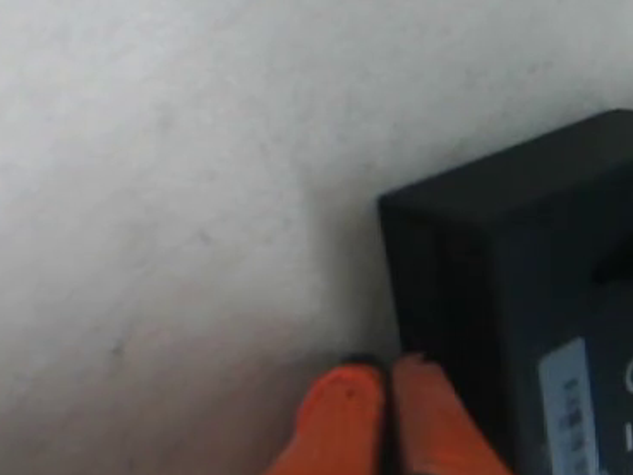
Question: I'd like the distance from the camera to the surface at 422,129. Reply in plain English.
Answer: The distance between the lens and the surface at 422,129 is 130 millimeters.

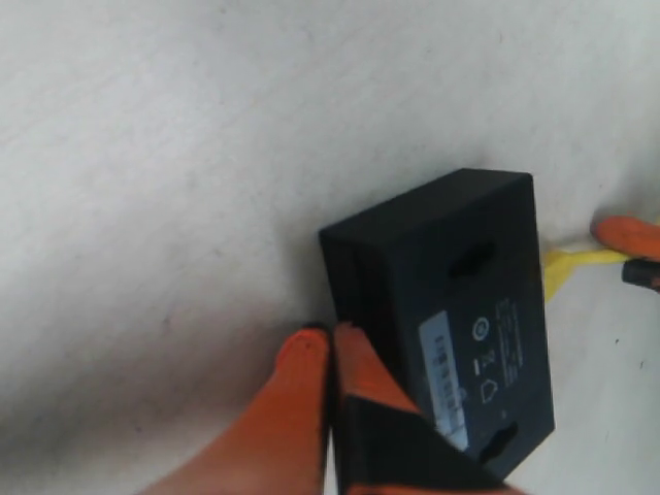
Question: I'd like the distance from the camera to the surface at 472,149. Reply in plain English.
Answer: The distance between the lens and the surface at 472,149 is 160 millimeters.

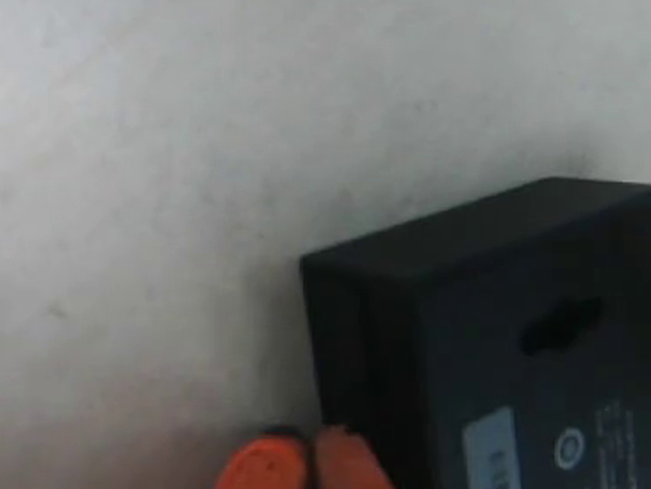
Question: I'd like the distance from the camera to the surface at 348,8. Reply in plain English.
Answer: The distance between the lens and the surface at 348,8 is 130 millimeters.

